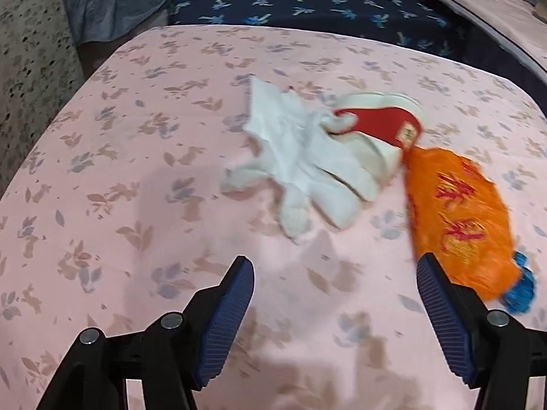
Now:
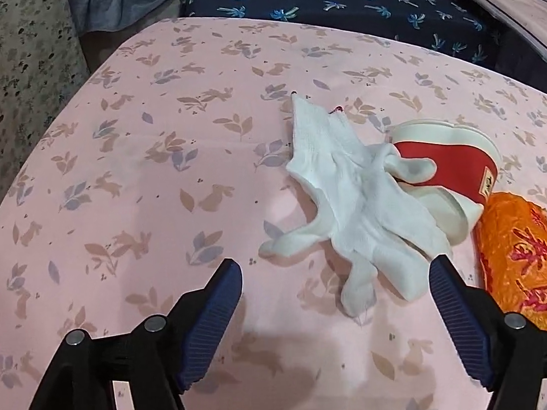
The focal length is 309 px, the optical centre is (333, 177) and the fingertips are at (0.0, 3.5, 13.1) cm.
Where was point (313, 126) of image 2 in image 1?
[265, 98]
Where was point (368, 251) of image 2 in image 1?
[303, 185]
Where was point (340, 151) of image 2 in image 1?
[286, 115]
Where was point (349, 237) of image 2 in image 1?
[290, 177]
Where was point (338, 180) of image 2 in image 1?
[283, 136]
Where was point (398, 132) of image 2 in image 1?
[339, 103]
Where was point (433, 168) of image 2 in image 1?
[354, 119]
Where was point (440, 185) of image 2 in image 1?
[360, 131]
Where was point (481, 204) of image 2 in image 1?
[398, 147]
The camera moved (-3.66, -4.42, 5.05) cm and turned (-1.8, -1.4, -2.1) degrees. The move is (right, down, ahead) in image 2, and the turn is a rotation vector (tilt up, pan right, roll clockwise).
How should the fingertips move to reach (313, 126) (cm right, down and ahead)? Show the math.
Same point in image 1: (265, 98)
Lens distortion: too large to triangulate
Depth by eye ≈ 20.7 cm
Right of the camera = (x - centre x) · depth / focal length = (313 - 333) · 20.7 / 309 = -1.3 cm
Down from the camera = (y - centre y) · depth / focal length = (126 - 177) · 20.7 / 309 = -3.4 cm
Offset = (right, down, depth) - fingertips = (-1.3, -3.4, 20.7) - (0.0, 3.5, 13.1) = (-1.3, -6.9, 7.6) cm
If I closed now, would that point be between the fingertips? no
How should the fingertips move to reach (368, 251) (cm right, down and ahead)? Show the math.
Same point in image 1: (303, 185)
Lens distortion: small
Without the rotation = (303, 185) rotated by (1.8, 1.4, 2.1) degrees = (311, 174)
Shift in y = 174 - 251 = -77 px
Pixels from centre = 174 - 177 = -3 px
Depth = (focal length · move down - pixels from centre · move ahead) / shift = (309 · (-4.42) - (-3) · 5.05) / (-77) = (-1365.78 - (-15.15)) / (-77) = -1350.63 / (-77) = 17.5 cm
Right of the camera = (x - centre x) · depth / focal length = (368 - 333) · 17.5 / 309 = 2.0 cm
Down from the camera = (y - centre y) · depth / focal length = (251 - 177) · 17.5 / 309 = 4.2 cm
Offset = (right, down, depth) - fingertips = (2.0, 4.2, 17.5) - (0.0, 3.5, 13.1) = (2.0, 0.7, 4.4) cm
If I closed now, would that point be between the fingertips? no
